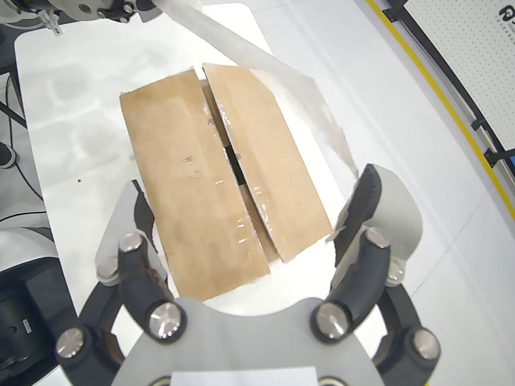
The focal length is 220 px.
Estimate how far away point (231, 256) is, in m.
0.29
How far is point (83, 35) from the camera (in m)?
0.49
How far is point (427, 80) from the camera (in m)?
1.76
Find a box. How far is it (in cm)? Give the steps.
Position in the image: (234, 198)
Endpoints: (183, 72), (261, 276)
Size in pixels = √((261 - 183)² + (276 - 72)²) = 218 px
Actual size ≈ 30.4 cm
Distance = focal length × actual size / size in pixels = 220 × 30.4 / 218 = 30.7 cm
